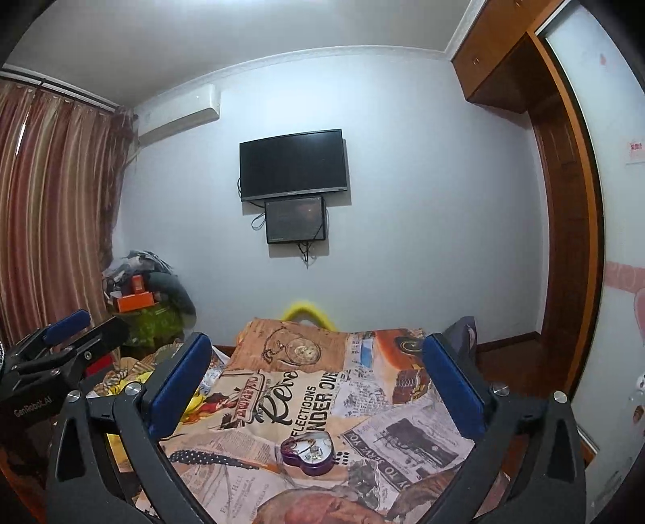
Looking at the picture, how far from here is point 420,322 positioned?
1639 millimetres

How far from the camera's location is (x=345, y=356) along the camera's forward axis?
90.2 cm

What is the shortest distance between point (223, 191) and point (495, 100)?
228.4 cm

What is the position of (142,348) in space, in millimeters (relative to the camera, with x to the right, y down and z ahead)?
(-1232, 584, 1398)

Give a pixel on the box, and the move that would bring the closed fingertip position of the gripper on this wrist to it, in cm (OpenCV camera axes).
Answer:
(309,450), offset (-1.0, 30.0, 23.5)

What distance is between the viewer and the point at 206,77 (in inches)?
62.55

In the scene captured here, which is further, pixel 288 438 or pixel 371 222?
pixel 371 222

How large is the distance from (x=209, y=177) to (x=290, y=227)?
2.562ft

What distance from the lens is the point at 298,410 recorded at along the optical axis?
0.525m

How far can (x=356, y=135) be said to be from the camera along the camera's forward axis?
154.2 centimetres

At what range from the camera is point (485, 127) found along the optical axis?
4.574 feet

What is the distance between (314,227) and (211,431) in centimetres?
132.2

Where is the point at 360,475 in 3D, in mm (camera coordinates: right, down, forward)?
(76, 348, 303)

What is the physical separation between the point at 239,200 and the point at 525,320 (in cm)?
254.2

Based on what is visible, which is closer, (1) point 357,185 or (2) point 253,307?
(1) point 357,185

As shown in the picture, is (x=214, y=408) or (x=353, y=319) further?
(x=353, y=319)

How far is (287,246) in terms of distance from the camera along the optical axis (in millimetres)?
1689

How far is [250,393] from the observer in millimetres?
597
